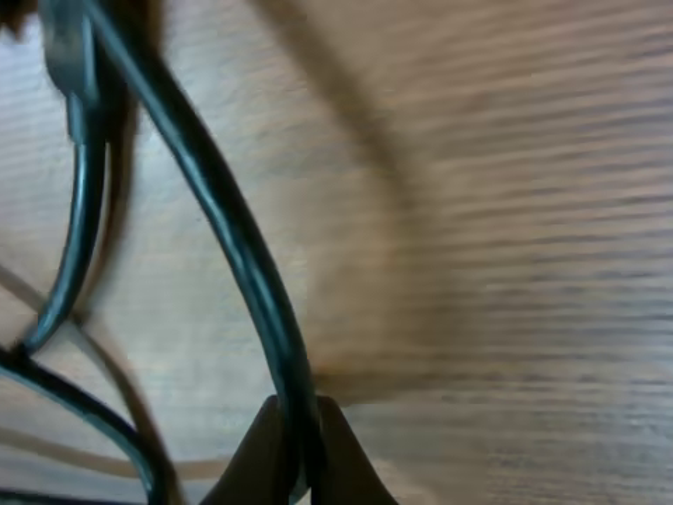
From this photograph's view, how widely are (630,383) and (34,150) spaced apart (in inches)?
4.98

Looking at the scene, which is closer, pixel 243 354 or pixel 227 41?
pixel 227 41

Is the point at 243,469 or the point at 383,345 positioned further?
the point at 383,345

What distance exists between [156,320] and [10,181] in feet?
0.144

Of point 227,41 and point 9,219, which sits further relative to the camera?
point 9,219

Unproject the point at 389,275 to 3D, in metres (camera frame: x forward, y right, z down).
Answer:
(0.088, 0.010, 0.004)

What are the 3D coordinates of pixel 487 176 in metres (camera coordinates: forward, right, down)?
(0.078, 0.025, -0.013)

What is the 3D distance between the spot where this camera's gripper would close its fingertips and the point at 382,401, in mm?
18

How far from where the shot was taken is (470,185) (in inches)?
3.12

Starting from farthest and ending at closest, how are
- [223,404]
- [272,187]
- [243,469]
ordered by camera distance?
[223,404]
[272,187]
[243,469]

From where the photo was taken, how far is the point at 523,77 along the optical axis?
0.072m

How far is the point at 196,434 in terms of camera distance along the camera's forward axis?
0.114 m

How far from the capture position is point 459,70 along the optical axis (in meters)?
0.073

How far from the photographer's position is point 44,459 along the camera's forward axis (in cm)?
13.0

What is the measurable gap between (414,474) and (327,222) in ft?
0.211

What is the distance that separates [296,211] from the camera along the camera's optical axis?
0.282 ft

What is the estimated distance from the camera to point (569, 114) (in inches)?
2.86

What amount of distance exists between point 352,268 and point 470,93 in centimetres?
3.7

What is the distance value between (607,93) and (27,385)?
142 mm

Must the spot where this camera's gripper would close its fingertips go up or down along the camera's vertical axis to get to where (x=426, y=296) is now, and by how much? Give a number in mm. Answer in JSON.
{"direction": "up", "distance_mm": 26}

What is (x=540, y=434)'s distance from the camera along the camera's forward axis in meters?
0.097

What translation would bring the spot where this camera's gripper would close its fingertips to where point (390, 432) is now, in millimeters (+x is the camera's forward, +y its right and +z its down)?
(9, 19, 6)

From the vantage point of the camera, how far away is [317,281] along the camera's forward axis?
3.59 inches

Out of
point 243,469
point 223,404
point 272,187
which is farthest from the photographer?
point 223,404

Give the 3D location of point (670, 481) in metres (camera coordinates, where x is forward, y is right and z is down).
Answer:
(0.096, 0.067, 0.046)

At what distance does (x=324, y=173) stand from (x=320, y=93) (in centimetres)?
1.4

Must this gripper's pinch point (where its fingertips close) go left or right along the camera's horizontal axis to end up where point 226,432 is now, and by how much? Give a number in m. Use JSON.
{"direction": "left", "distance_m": 0.020}
